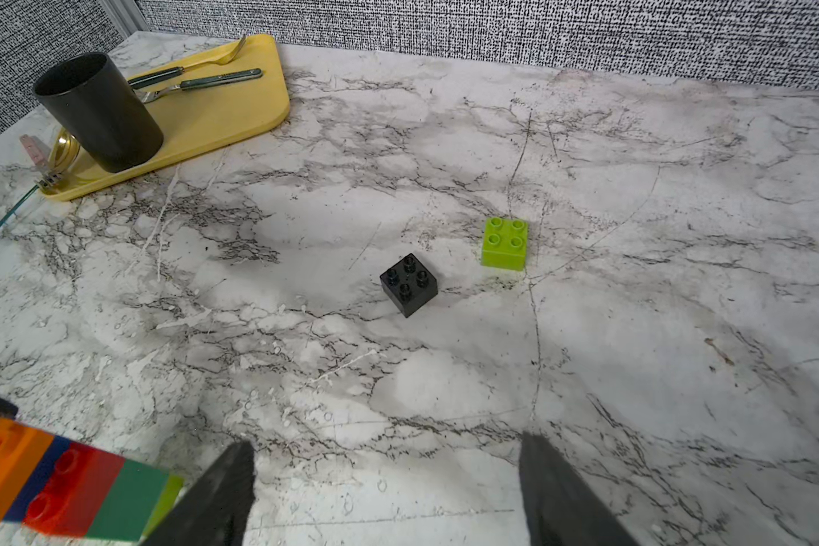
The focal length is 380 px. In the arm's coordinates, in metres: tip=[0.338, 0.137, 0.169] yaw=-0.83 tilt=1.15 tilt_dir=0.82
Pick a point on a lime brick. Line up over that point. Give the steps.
Lime brick: at (505, 233)
Where the gripper would land: (429, 532)
Offset right in the picture ≈ 0.072 m
Offset up in the picture ≈ 0.177 m
Picture right, in the arm's axes = (cos(yaw), sin(yaw)) = (cos(-0.83), sin(-0.83)) = (0.675, -0.738)
Picture up, in the arm's axes = (-sin(yaw), cos(yaw)) = (0.738, 0.675)
Move = offset right * picture right + offset up * picture up = 0.072 * (0.675, -0.738) + 0.177 * (0.738, 0.675) = (0.179, 0.066) m
Target = tip + move = (0.338, 0.137) + (0.179, 0.066) = (0.517, 0.203) m
Distance to move = sqrt(0.179^2 + 0.066^2) = 0.191 m
Already lined up (within 0.02 m)? 0.191 >= 0.02, so no
